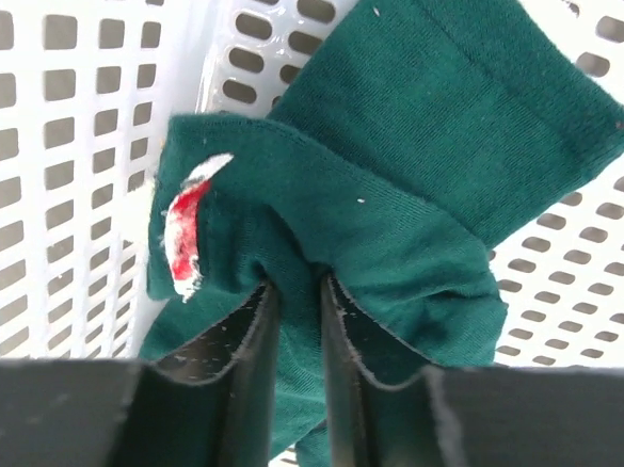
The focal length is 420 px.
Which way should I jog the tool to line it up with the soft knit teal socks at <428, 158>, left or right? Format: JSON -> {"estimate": "right"}
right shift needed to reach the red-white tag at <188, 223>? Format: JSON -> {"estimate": false}
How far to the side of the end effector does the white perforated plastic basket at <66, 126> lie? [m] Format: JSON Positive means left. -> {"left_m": 0.050}
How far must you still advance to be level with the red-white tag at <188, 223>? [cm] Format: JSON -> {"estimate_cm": 0.6}
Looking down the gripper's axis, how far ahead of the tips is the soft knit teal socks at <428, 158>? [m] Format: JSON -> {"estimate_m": 0.017}
